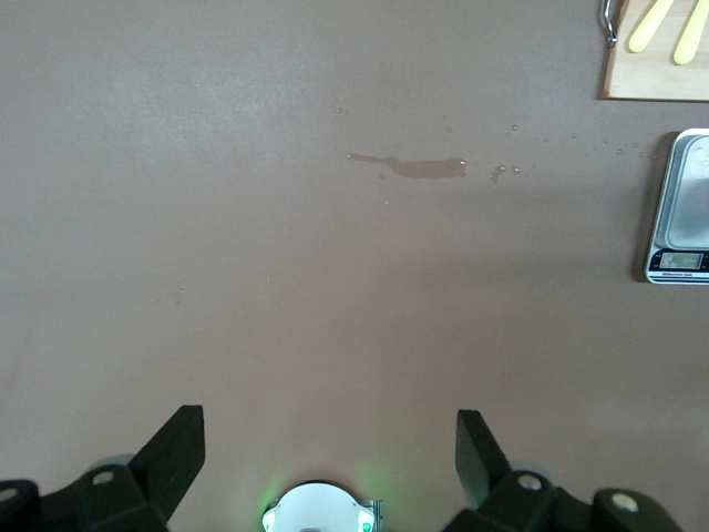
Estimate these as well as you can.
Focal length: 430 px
How far away from the viewer does pixel (x=447, y=409) sit? Answer: Approximately 67.3cm
I need to know which is nearer the camera, pixel (x=298, y=503) or pixel (x=137, y=106). Answer: Pixel (x=137, y=106)
I want to know how far pixel (x=531, y=507) is from the camera. Answer: Approximately 9.7cm
So how far away from us is pixel (x=48, y=183) in this picture? Answer: Approximately 57.7cm
I'd like the distance from the camera to pixel (x=607, y=254). Answer: Approximately 60.1cm
Let me know the depth of pixel (x=504, y=236). Answer: Approximately 59.5cm
Distance between pixel (x=531, y=507) and pixel (x=607, y=254) please Answer: Approximately 59.7cm
